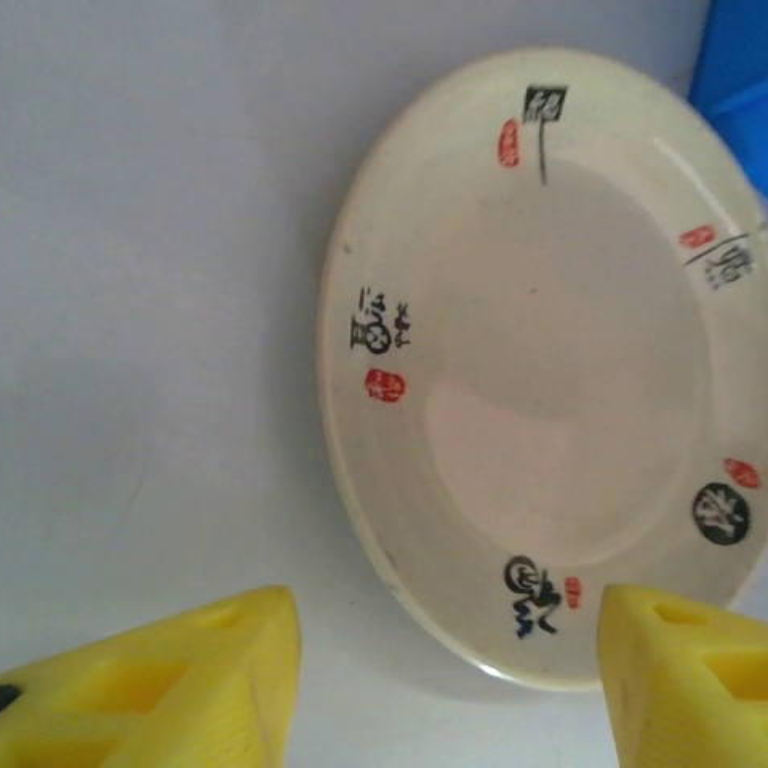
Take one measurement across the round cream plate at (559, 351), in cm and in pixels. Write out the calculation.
Real size ≈ 14.5 cm
Edges: (559, 50), (559, 688)
Size in pixels = 688 - 50 = 638 px
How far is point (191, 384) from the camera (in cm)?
11.9
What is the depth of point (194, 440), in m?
0.119
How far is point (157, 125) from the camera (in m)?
0.118
